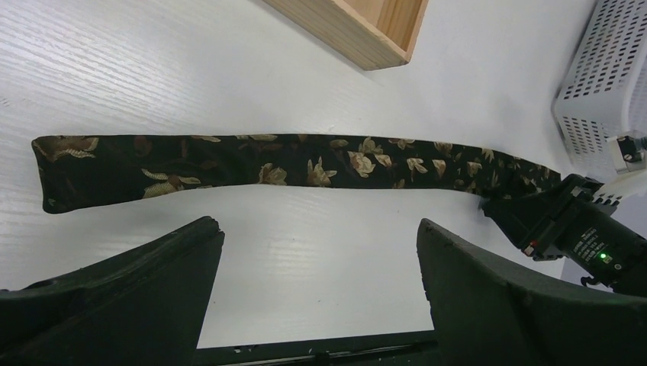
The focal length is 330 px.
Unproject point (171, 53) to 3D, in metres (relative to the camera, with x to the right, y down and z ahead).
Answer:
(-0.095, -0.081, 0.199)

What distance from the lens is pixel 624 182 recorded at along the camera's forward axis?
0.310 m

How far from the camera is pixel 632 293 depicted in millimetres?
287

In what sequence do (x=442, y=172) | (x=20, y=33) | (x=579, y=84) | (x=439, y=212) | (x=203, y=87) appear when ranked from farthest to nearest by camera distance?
(x=579, y=84) → (x=439, y=212) → (x=442, y=172) → (x=203, y=87) → (x=20, y=33)

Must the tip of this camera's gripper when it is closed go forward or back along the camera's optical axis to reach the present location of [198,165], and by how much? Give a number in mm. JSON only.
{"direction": "forward", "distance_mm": 56}

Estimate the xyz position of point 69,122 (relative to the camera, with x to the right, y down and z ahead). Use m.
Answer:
(-0.138, -0.034, 0.174)

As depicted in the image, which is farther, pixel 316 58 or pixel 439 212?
pixel 439 212

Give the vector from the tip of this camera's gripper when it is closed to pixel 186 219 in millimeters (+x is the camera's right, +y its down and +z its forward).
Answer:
(-89, 5, 69)

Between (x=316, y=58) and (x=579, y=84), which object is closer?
(x=316, y=58)

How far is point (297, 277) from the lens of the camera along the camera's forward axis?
0.281m

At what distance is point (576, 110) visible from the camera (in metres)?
0.509

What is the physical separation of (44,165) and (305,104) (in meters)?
0.166

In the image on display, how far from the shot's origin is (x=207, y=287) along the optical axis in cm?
13.2

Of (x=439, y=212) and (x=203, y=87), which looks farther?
(x=439, y=212)

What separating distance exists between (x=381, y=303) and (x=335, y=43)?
0.850ft

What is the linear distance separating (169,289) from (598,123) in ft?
2.028

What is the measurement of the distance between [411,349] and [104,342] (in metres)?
0.400

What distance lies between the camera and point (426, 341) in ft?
1.374

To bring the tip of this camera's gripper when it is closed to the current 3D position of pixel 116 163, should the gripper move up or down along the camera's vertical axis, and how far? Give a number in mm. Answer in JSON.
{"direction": "up", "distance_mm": 29}

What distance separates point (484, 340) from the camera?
0.082 metres

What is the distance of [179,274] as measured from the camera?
0.108m

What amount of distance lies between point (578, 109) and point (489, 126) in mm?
194

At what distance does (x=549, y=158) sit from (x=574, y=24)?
0.740ft

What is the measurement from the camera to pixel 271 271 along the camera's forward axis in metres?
0.265

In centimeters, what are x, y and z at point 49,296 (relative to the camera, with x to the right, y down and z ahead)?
(-5.2, 2.0, 6.1)

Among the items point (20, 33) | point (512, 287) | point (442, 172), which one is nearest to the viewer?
point (512, 287)

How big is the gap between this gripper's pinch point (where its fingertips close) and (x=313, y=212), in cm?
13.2
